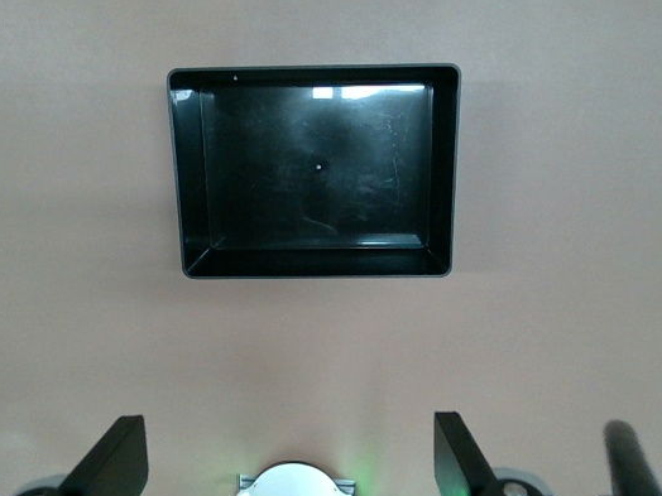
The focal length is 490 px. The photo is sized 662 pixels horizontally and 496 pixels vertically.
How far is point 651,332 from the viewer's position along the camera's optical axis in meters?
0.70

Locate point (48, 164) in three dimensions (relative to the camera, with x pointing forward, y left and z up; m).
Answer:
(0.659, 0.388, 0.114)

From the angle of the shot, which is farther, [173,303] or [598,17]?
[173,303]

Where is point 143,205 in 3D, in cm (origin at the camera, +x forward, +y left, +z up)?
(67.4, 26.1, 6.0)

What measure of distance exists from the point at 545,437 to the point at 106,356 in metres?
0.68

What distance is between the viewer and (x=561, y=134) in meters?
0.64

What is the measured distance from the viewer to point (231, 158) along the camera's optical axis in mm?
655

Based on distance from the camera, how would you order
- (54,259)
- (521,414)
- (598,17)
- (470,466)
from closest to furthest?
1. (470,466)
2. (598,17)
3. (54,259)
4. (521,414)

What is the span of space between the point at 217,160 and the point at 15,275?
35.0 centimetres

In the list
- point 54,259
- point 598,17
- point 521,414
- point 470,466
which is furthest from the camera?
point 521,414

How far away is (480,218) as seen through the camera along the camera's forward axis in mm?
668

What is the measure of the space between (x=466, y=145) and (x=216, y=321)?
42.9 cm

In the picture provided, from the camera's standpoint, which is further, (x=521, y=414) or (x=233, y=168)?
(x=521, y=414)

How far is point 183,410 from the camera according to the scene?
0.76 meters

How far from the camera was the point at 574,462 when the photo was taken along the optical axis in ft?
2.51

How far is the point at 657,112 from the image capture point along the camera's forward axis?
2.059 feet

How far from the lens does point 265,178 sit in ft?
2.17

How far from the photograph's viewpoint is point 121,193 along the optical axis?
2.197 ft

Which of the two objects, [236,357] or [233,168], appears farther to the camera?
[236,357]

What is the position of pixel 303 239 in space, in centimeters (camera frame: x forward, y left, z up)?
(68.2, 3.8, 1.2)

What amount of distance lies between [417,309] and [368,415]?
0.19 metres

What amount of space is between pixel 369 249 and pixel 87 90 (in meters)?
0.43

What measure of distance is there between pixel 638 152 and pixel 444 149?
10.55 inches
